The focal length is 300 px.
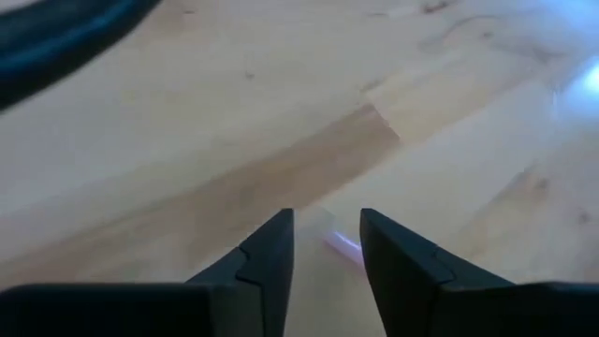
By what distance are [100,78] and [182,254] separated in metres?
0.087

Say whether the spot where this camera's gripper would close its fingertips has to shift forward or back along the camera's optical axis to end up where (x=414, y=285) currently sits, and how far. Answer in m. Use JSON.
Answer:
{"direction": "back", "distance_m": 0.043}

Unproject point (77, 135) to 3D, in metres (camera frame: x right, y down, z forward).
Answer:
(-0.087, -0.014, 0.116)

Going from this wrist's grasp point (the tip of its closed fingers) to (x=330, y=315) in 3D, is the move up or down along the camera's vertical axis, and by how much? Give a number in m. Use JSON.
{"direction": "down", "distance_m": 0.035}

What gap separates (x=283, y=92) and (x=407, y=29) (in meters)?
0.119

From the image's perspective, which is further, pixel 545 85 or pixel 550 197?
pixel 545 85

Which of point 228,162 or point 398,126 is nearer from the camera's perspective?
point 228,162

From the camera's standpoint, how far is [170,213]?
0.113 m

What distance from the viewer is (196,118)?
135mm

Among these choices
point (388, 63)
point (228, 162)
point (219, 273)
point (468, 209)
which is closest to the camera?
point (219, 273)

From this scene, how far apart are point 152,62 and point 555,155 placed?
24.6cm

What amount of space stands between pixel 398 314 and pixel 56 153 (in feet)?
0.416

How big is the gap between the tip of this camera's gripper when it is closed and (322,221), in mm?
21

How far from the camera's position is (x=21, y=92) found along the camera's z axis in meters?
0.118

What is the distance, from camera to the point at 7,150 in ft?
0.347

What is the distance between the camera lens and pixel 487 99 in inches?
8.00

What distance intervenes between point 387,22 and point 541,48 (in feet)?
0.503

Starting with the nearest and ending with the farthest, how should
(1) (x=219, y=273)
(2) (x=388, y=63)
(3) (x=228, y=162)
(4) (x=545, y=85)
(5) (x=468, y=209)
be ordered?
(1) (x=219, y=273) → (3) (x=228, y=162) → (5) (x=468, y=209) → (2) (x=388, y=63) → (4) (x=545, y=85)

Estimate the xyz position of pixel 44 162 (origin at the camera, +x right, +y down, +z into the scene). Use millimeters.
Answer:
(-92, -3, 108)

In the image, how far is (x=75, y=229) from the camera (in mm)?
101

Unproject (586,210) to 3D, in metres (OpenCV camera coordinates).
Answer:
(0.171, 0.023, 0.179)

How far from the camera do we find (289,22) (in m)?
0.185

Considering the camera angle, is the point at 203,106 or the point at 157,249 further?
the point at 203,106

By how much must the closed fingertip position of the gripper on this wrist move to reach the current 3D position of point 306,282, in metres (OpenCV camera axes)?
(-0.008, 0.024, 0.007)

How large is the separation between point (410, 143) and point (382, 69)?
5.3cm

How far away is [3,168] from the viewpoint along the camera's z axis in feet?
0.337

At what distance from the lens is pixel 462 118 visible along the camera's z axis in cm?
18.7
